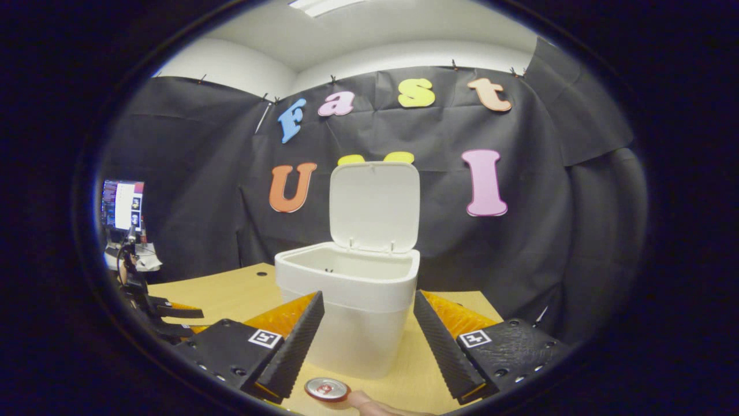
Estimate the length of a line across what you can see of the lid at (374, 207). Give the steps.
Physical size ≈ 19.2 cm
Opposite edges: (329, 207), (419, 207)
Size in pixels = 419 − 329 = 90 px
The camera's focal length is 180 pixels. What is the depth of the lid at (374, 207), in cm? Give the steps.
Depth = focal length × physical size ÷ size in pixels = 180 × 19.2 ÷ 90 = 38.4 cm
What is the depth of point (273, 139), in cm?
102.0
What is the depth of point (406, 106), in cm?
75.4
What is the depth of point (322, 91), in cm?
94.1
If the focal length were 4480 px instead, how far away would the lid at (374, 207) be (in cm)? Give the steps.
Depth = focal length × physical size ÷ size in pixels = 4480 × 19.2 ÷ 90 = 955.7 cm
